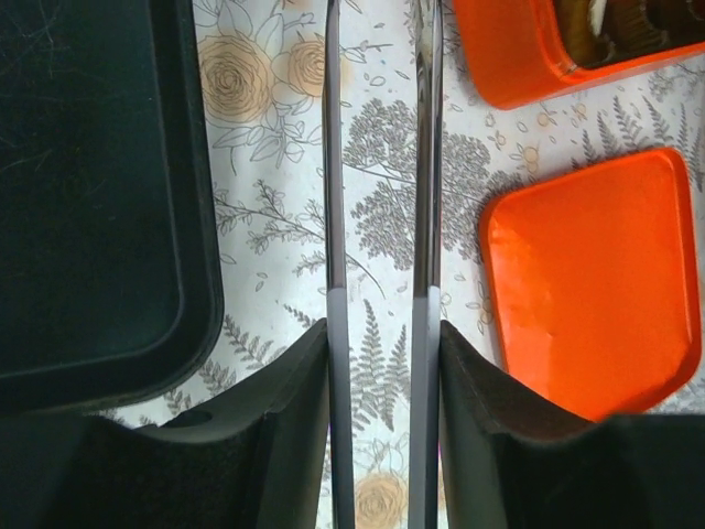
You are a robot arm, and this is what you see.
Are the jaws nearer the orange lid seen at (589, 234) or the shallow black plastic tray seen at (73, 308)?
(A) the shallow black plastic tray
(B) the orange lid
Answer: A
